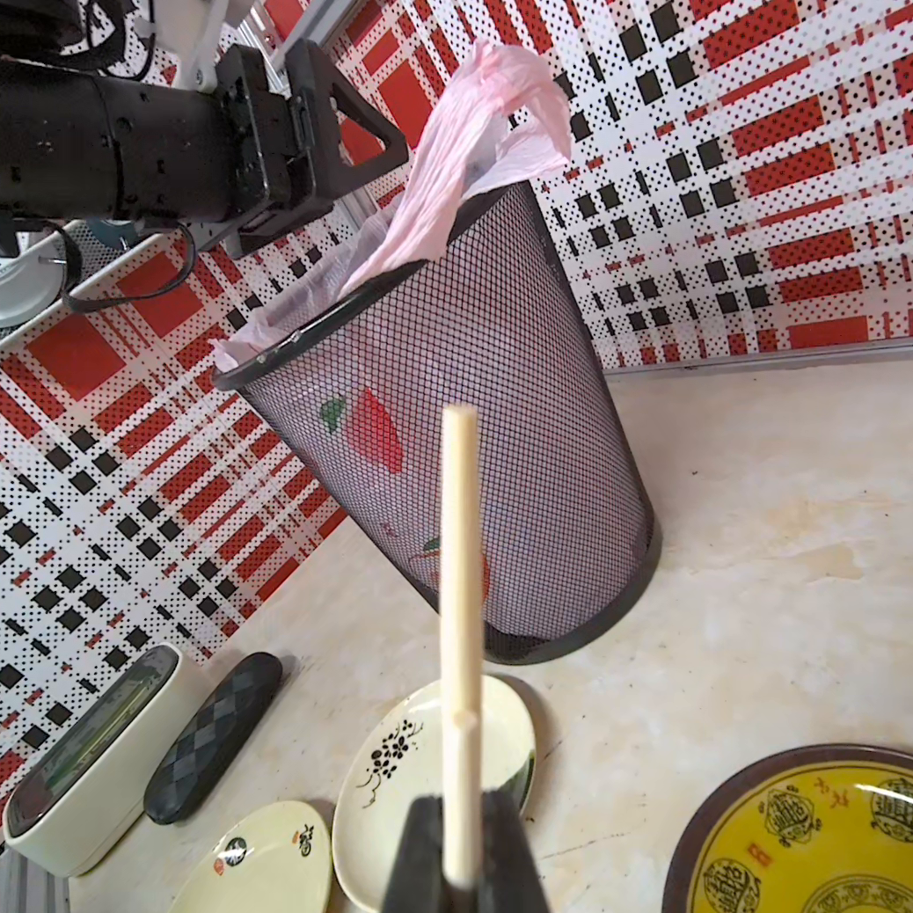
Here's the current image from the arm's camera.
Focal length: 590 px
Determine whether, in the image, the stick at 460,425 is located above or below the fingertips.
Above
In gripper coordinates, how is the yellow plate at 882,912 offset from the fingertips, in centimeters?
16.7 cm to the right, 14.9 cm down, 8.1 cm forward
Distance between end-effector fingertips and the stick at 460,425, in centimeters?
Roughly 6.3 cm
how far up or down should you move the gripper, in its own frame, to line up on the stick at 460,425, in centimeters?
6.1 cm up
